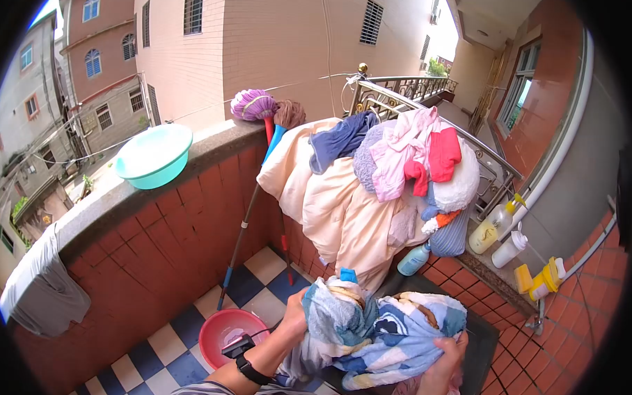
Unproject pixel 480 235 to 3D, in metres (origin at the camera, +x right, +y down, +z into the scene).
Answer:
(0.556, 0.125, 0.552)

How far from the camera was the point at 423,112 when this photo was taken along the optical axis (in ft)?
2.027

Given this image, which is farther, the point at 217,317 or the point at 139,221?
the point at 217,317

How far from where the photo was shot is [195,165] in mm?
734

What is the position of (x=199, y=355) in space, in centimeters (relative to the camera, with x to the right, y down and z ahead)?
(-71.8, 99.4, 91.1)

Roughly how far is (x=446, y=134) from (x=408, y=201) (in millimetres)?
251

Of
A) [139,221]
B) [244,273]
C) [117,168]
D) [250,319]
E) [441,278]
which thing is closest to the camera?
[117,168]

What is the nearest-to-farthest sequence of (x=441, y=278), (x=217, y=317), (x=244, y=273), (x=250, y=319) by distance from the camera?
(x=441, y=278) < (x=217, y=317) < (x=250, y=319) < (x=244, y=273)

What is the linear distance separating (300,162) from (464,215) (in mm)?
644

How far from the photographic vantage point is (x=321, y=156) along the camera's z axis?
0.760 m

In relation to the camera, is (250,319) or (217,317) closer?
(217,317)

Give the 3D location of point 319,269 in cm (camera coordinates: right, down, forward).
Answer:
(2.6, 48.9, 139.0)

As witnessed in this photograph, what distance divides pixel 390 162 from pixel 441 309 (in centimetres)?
41.3

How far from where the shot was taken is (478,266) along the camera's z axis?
598 mm

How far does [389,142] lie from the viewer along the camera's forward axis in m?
0.593

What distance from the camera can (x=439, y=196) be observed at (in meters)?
0.525

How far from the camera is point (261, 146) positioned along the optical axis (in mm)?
971

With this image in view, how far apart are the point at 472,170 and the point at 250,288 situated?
56.93 inches

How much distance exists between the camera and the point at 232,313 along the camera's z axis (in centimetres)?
107.1

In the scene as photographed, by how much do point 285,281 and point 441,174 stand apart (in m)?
1.294

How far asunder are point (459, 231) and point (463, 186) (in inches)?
5.98

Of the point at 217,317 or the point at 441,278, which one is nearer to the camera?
the point at 441,278

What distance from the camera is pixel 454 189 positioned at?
0.502 metres
